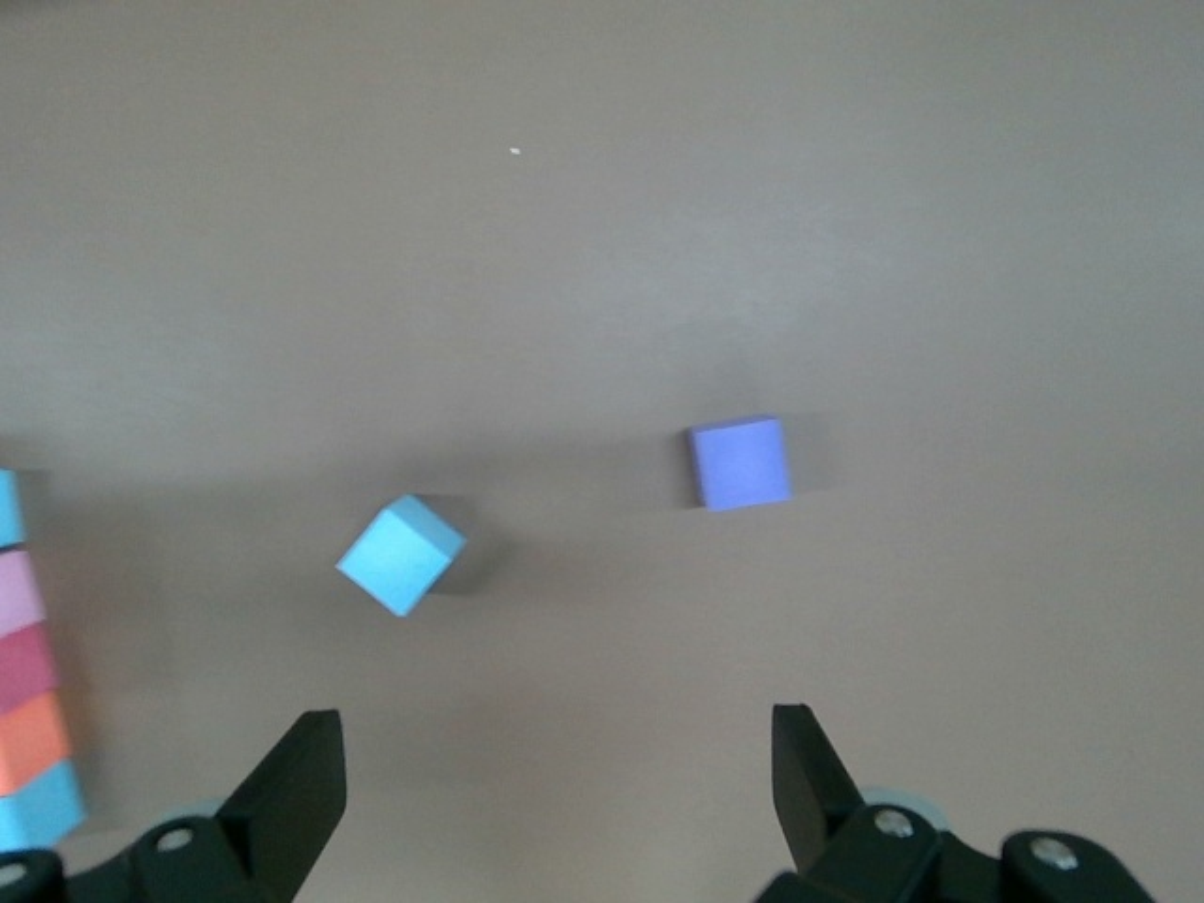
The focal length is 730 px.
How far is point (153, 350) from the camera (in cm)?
58.0
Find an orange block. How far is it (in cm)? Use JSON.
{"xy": [31, 728], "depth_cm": 59.7}
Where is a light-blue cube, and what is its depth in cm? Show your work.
Position in the image: (407, 546)
Opposite edges: (369, 594), (434, 514)
Size in pixels = √((434 − 369)² + (594 − 514)²) = 103 px
True size ≈ 7.7 cm
Depth = focal length × true size / size in pixels = 730 × 7.7 / 103 = 54.6 cm
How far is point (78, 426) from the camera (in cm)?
58.8
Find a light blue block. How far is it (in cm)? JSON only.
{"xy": [44, 809], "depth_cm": 60.0}
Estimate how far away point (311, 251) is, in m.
0.569
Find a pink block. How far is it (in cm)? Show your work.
Position in the image: (27, 663)
Opposite edges: (13, 633), (30, 699)
Size in pixels = √((30 − 13)² + (699 − 633)²) = 68 px
True size ≈ 5.7 cm
Depth = focal length × true size / size in pixels = 730 × 5.7 / 68 = 61.2 cm
